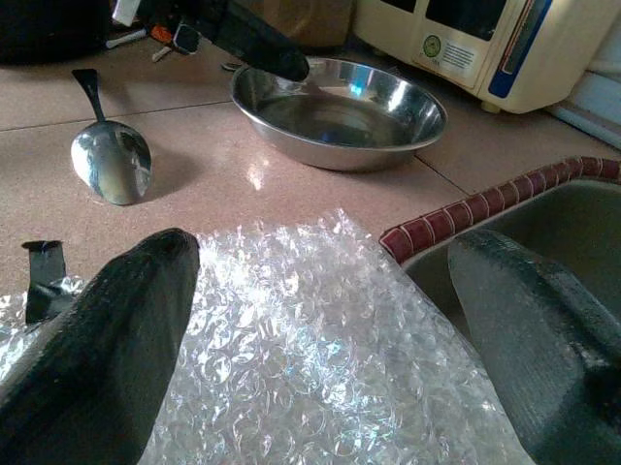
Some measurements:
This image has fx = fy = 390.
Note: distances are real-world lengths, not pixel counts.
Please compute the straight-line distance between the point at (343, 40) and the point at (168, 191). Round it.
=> 12 inches.
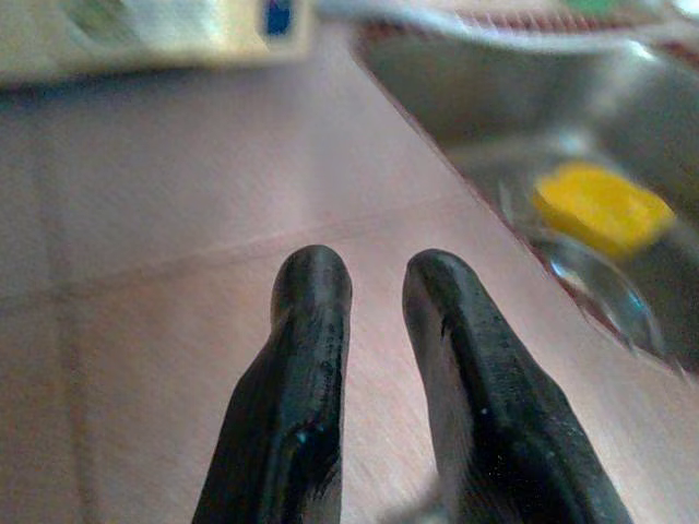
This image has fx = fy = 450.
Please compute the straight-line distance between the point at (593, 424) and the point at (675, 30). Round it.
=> 22 inches.
